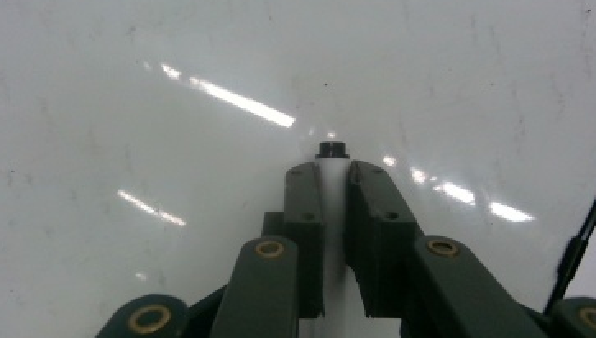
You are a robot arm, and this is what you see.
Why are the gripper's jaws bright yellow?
The gripper's jaws aren't bright yellow; they are dark grey.

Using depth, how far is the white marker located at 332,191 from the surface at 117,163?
It's about 7.4 cm.

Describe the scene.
A dark gripper holds a white, marker-like object with a black tip between its two jaws. Behind it is a glossy, pale surface with faint smudges and bright light reflections. Part of a thin black cable or rod shows at the right edge.

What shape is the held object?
A slim cylinder

